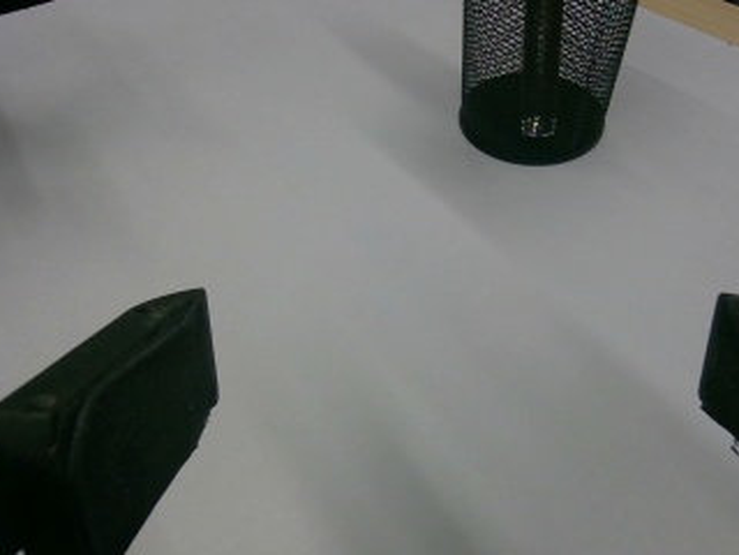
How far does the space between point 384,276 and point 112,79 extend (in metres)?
0.268

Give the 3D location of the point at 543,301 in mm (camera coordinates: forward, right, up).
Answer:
(211, 76, -10)

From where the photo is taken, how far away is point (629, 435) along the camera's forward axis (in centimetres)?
17.3

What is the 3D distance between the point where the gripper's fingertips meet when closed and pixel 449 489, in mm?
90

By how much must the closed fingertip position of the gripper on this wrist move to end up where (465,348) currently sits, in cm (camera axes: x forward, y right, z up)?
(9.2, 2.0, -2.2)

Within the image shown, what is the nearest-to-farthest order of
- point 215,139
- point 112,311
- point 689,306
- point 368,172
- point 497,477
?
1. point 497,477
2. point 689,306
3. point 112,311
4. point 368,172
5. point 215,139

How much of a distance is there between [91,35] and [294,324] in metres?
0.338

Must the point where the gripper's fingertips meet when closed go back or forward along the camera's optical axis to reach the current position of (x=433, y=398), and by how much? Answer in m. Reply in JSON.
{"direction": "forward", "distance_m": 0.081}

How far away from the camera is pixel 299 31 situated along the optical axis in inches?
15.16

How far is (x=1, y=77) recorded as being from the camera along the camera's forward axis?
1.259 ft

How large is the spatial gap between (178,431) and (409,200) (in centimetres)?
19.9

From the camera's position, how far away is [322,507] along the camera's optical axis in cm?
17.4

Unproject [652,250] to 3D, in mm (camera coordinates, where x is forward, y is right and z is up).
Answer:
(220, 131, 12)

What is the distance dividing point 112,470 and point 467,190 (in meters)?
0.223

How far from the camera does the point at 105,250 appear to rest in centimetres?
26.4

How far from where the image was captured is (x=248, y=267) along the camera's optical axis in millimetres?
245

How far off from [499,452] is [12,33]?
0.486 m

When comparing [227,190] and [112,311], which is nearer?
[112,311]

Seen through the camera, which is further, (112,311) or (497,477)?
(112,311)

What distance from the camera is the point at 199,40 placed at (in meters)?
0.391

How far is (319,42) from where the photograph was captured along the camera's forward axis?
0.371 m

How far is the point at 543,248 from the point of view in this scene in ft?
0.751

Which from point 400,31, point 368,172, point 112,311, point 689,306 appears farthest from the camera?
point 400,31

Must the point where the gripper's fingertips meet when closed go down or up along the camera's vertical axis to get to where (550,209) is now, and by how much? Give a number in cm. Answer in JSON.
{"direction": "up", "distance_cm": 4.0}

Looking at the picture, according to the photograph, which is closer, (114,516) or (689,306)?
(114,516)

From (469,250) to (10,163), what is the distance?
280 mm

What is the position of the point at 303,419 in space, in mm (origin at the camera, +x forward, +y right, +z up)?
(194, -24, -54)
